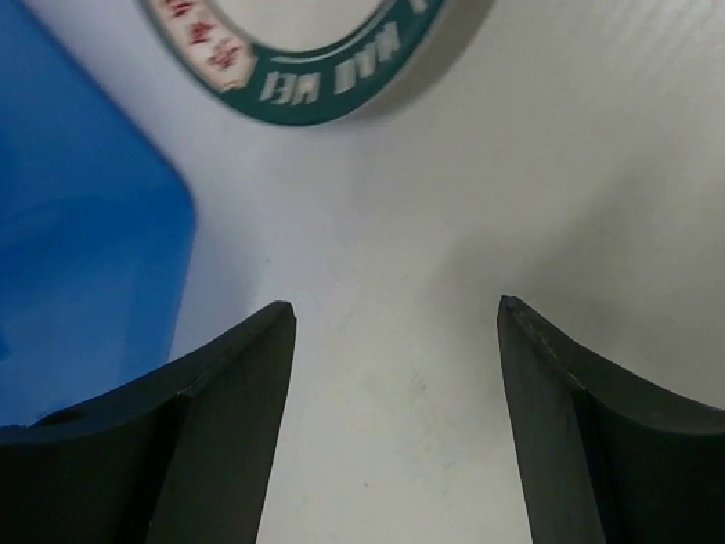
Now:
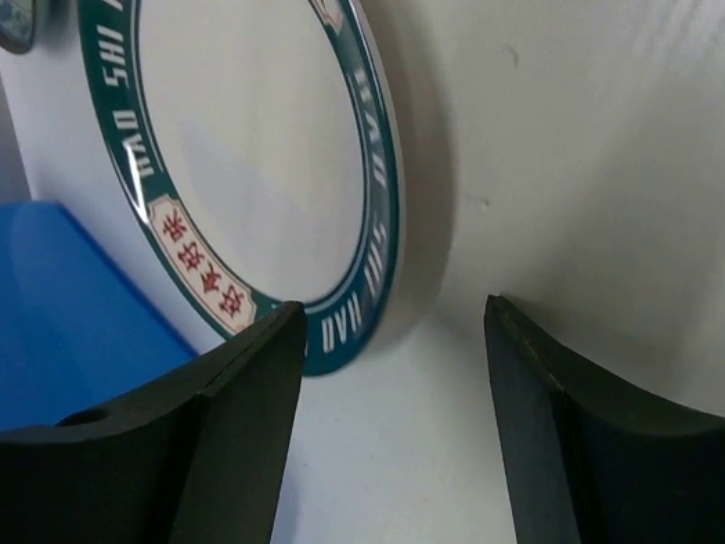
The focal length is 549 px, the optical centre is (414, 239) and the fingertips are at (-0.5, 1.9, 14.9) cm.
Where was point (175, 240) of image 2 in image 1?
out of view
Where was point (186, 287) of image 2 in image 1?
[166, 37]
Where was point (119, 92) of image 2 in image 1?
out of view
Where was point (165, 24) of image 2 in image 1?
out of view
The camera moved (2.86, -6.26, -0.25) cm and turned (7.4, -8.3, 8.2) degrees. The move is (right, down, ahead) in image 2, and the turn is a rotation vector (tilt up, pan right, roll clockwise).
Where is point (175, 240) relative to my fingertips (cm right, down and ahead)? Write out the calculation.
In image 1: out of view, so can't triangulate
Depth ≈ 25.2 cm
Right of the camera = (x - centre x) · depth / focal length = (175 - 414) · 25.2 / 549 = -11.0 cm
Down from the camera = (y - centre y) · depth / focal length = (240 - 239) · 25.2 / 549 = 0.0 cm
From the fingertips = (right, down, depth) - fingertips = (-11.0, 0.0, 25.2) - (-0.5, 1.9, 14.9) = (-10.5, -1.9, 10.3) cm
Between the fingers? no
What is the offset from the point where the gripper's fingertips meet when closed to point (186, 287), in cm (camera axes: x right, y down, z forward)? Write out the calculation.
In image 1: (166, 37)
Lens distortion: small
Corrected for the turn = (166, 37) rotated by (-7.4, 8.3, -8.2) degrees = (244, 151)
Disparity in y = 151 - 287 = -136 px
Pixels from centre = 151 - 239 = -88 px
Depth = (focal length · move down - pixels from centre · move ahead) / disparity = (549 · (-6.26) - (-88) · (-0.25)) / (-136) = (-3436.74 - 22) / (-136) = -3458.74 / (-136) = 25.4 cm
Right of the camera ≈ -10.7 cm
Down from the camera ≈ 2.2 cm
From the fingertips = (right, down, depth) - fingertips = (-10.7, 2.2, 25.4) - (-0.5, 1.9, 14.9) = (-10.2, 0.3, 10.5) cm
Between the fingers? no
